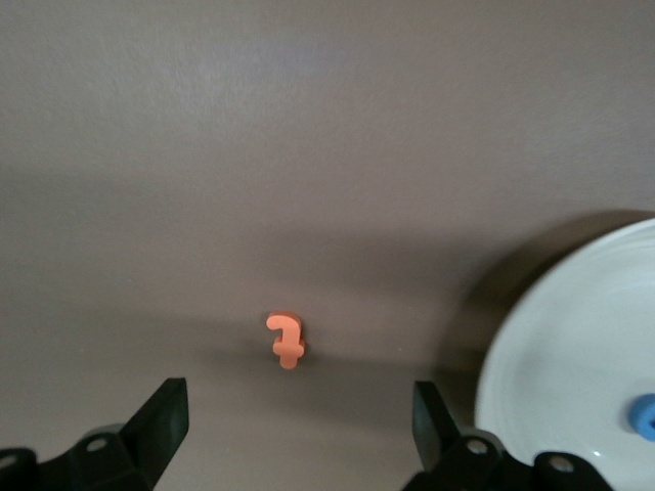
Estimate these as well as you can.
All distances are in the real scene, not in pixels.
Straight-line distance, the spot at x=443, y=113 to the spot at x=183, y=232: 145 mm.
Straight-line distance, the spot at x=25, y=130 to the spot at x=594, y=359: 320 mm.
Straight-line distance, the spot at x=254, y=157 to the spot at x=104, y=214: 84 mm.
